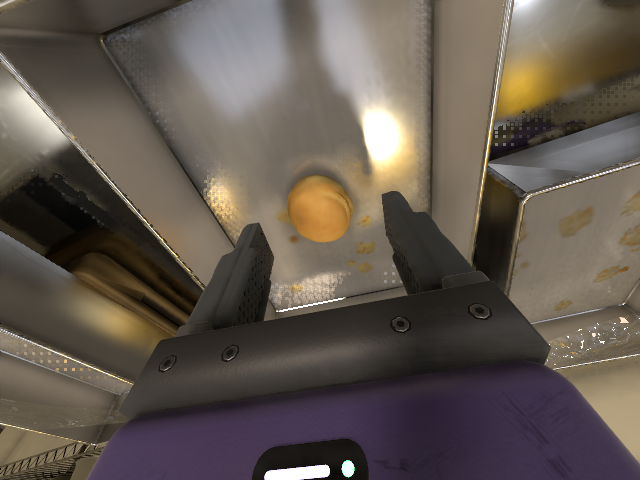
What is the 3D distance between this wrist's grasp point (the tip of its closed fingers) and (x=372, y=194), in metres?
0.06

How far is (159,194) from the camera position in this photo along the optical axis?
0.471ft

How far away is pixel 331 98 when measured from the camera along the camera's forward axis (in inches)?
5.69

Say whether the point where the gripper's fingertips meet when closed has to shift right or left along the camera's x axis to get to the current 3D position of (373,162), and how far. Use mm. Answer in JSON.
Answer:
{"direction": "right", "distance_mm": 34}

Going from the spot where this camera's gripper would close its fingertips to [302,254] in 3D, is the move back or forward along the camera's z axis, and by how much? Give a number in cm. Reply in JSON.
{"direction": "forward", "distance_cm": 6.6}

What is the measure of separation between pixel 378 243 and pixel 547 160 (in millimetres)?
120

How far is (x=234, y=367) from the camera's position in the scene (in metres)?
0.06

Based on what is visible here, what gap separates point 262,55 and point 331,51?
36 mm

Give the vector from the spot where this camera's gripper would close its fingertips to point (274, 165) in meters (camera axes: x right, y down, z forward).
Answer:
(-0.033, -0.043, 0.015)

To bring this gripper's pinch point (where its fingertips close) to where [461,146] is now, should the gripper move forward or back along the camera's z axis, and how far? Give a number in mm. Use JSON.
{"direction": "back", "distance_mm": 22}

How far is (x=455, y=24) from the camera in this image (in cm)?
11.0

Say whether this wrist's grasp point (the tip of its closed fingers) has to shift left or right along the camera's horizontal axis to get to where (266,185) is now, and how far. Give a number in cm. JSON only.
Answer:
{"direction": "left", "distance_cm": 4.0}

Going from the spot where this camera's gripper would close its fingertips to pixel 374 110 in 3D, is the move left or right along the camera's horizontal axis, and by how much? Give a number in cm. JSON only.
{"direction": "right", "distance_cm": 3.0}

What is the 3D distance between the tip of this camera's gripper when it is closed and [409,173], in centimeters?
7.6

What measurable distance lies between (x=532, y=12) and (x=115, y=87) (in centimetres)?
21.5

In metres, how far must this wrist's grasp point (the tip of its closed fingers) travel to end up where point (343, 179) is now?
0.04

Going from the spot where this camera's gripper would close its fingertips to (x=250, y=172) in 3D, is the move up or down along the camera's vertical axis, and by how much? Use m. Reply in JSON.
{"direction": "up", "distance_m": 0.039}

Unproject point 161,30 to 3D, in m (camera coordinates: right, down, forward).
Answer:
(-0.078, -0.103, 0.123)

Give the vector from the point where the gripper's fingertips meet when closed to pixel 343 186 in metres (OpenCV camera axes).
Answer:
(0.015, -0.031, 0.027)

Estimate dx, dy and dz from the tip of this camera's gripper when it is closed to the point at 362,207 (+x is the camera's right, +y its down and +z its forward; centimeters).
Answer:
(3.0, -1.8, 3.8)
